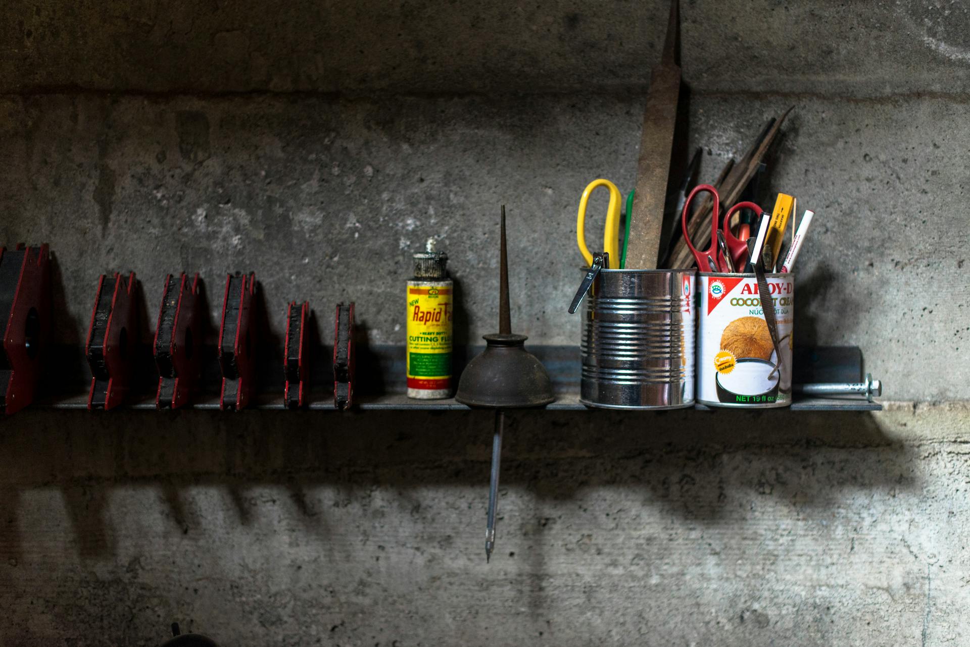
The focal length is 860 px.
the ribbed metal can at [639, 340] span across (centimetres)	9
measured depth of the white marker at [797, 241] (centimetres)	74
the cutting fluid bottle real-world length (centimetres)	14
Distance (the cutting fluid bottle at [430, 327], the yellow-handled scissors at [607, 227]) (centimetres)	18
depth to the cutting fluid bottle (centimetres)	76
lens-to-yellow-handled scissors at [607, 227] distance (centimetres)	75
